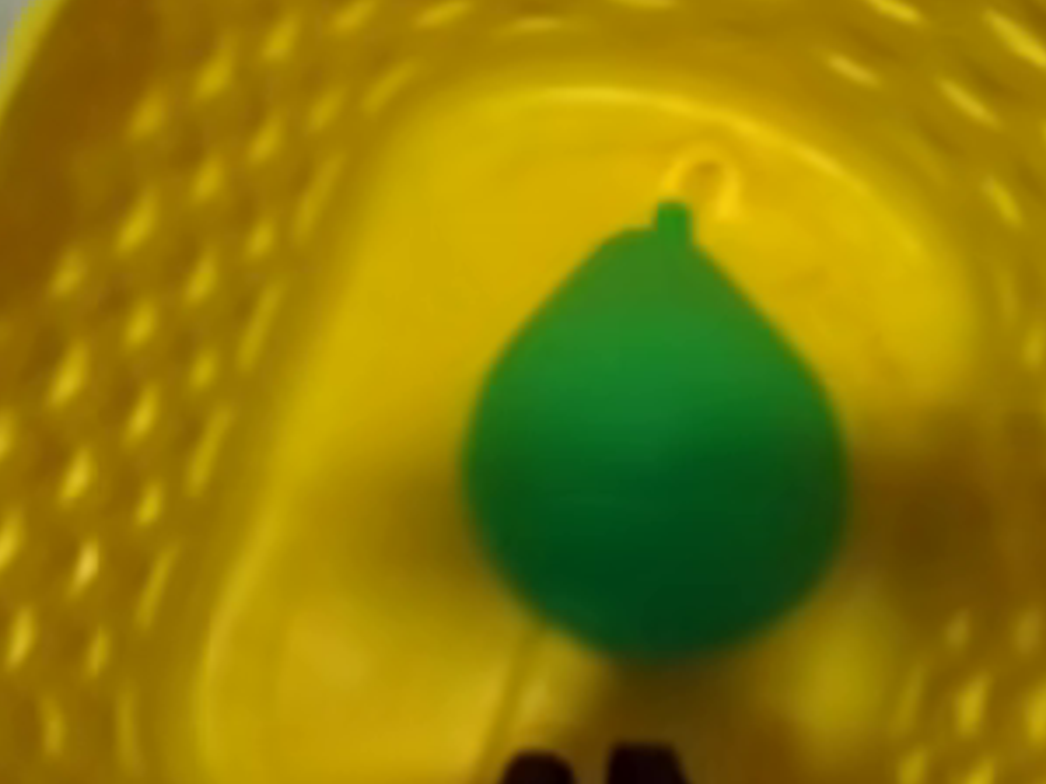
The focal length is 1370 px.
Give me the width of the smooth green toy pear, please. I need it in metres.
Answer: 0.070 m.
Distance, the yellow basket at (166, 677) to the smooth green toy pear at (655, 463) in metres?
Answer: 0.098 m.
